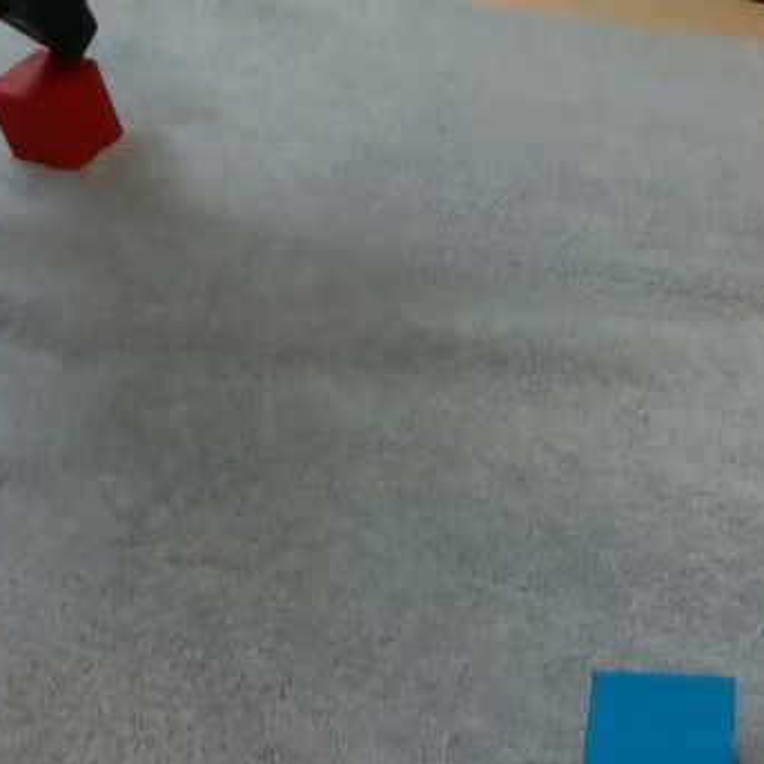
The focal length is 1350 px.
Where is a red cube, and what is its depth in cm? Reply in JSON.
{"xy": [50, 101], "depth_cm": 62.5}
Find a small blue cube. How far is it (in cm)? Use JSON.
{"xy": [660, 756], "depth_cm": 36.1}
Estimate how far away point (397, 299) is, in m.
0.55
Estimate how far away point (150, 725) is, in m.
0.42
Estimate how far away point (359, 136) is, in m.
0.63
